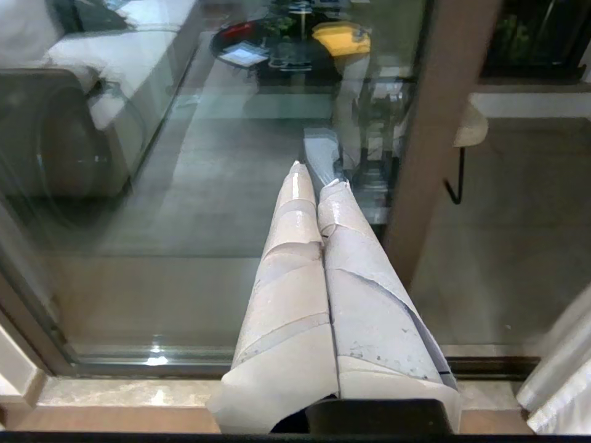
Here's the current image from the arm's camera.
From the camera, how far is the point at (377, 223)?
About 758 mm
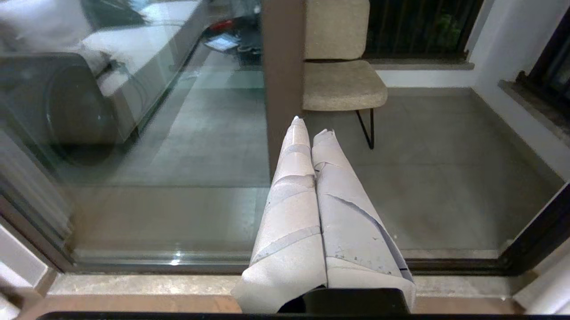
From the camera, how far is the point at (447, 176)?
About 1636 mm
